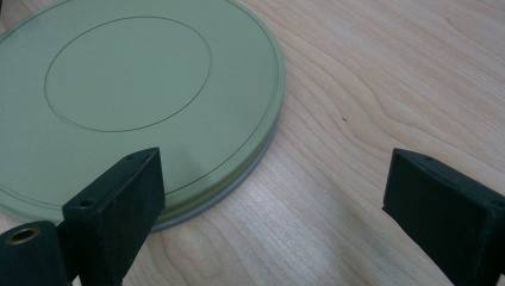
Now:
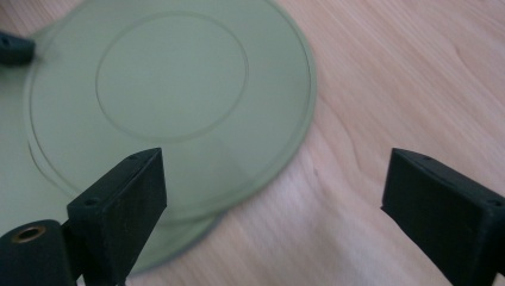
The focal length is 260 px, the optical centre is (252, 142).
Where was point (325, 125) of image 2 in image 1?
[344, 80]
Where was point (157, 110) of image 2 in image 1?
[181, 67]
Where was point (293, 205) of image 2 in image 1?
[327, 148]
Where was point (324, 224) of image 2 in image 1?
[362, 164]
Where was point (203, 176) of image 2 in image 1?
[233, 122]
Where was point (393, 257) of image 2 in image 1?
hidden
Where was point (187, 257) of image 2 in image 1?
[222, 206]
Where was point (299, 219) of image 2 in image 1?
[336, 161]
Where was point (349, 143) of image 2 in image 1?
[370, 93]
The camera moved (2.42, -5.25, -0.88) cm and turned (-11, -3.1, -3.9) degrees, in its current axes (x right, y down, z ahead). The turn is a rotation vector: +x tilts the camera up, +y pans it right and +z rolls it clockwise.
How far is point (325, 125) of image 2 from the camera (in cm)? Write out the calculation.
Match in image 1: (344, 80)
Lens distortion: small
Without the rotation = (344, 80) rotated by (11, 3.1, 3.9) degrees = (373, 30)
Shift in y = 30 − 125 = -95 px
Pixels from centre = 30 − 142 = -112 px
Depth = (focal length × move down − pixels from centre × move ahead) ÷ shift = (260 × (-5.25) − (-112) × (-0.88)) ÷ (-95) = (-1365 − 98.56) ÷ (-95) = -1463.56 ÷ (-95) = 15.4 cm
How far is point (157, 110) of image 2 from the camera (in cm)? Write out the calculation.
Match in image 1: (181, 67)
Lens distortion: small
Without the rotation = (181, 67) rotated by (11, 3.1, 3.9) degrees = (198, 6)
Shift in y = 6 − 110 = -104 px
Pixels from centre = 6 − 142 = -136 px
Depth = (focal length × move down − pixels from centre × move ahead) ÷ shift = (260 × (-5.25) − (-136) × (-0.88)) ÷ (-104) = (-1365 − 119.68) ÷ (-104) = -1484.68 ÷ (-104) = 14.3 cm
